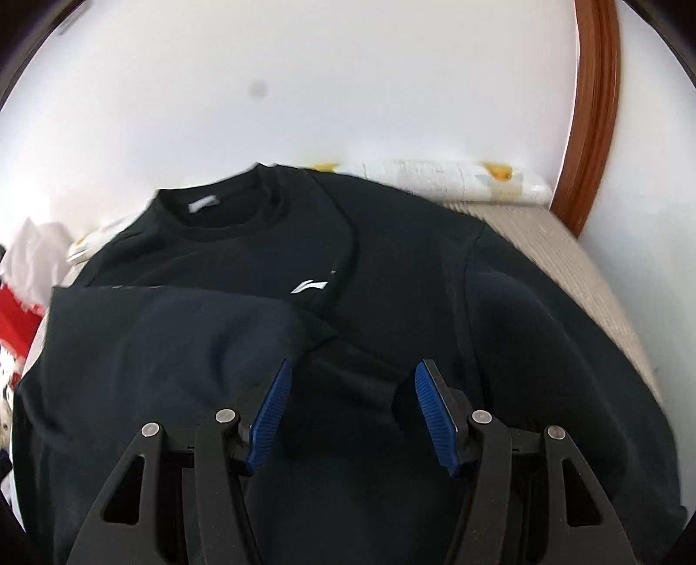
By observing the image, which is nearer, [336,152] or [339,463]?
[339,463]

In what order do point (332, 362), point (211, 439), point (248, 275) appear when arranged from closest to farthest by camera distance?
point (211, 439) → point (332, 362) → point (248, 275)

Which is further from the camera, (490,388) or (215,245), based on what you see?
(215,245)

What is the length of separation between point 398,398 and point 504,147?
0.38 m

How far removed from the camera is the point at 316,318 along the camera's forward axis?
19.1 centimetres

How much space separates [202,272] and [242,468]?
0.23 meters

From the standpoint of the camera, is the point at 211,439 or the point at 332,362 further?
the point at 332,362

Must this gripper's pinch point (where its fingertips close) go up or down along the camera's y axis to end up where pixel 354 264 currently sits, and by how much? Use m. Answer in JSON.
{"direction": "up", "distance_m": 0.064}

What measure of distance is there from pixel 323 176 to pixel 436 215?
135 millimetres

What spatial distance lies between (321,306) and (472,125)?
12.32 inches

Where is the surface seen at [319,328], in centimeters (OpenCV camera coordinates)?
(-2.2, 2.4, 18.5)

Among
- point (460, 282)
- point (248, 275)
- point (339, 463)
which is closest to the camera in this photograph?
point (339, 463)

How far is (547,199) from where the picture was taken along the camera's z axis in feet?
1.01

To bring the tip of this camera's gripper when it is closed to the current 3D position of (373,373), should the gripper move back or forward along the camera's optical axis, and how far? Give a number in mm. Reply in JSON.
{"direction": "forward", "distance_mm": 38}

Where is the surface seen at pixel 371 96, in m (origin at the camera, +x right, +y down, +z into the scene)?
(0.025, -0.242, 0.263)

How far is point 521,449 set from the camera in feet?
0.20

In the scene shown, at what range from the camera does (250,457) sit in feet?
0.20

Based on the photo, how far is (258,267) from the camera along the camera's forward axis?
9.74 inches

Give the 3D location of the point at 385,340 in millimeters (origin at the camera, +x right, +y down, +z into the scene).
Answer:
(24, 33, 188)

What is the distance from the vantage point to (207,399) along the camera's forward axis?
142mm

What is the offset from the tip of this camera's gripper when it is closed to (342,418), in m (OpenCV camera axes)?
(-0.006, 0.036, 0.017)

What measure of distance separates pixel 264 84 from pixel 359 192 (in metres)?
0.19

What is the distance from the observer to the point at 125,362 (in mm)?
163

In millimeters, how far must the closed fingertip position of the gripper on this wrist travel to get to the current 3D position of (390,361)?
53

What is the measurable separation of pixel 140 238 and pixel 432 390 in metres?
0.36

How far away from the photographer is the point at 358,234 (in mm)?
263

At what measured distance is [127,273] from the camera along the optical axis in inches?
9.70
